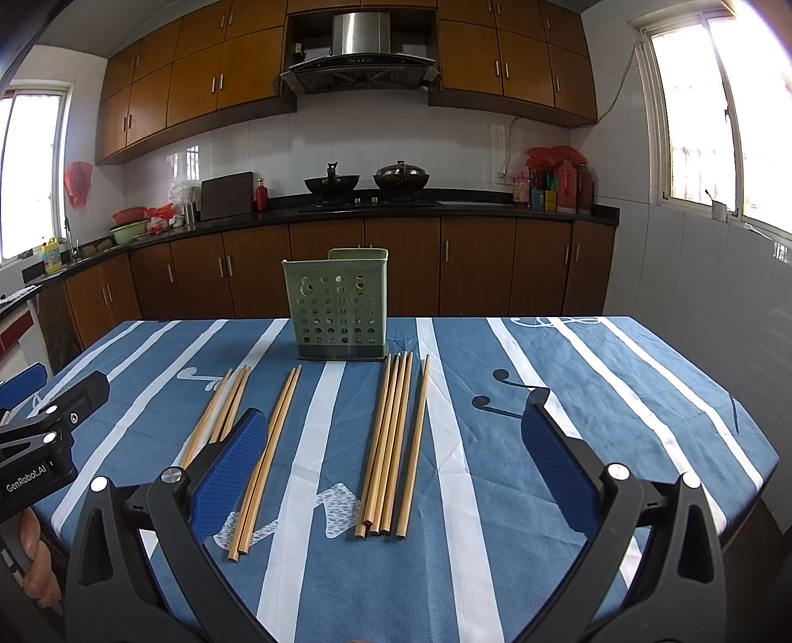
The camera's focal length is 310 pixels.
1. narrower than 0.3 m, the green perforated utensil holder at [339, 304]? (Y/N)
Y
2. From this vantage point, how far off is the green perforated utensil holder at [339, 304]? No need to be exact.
39 cm
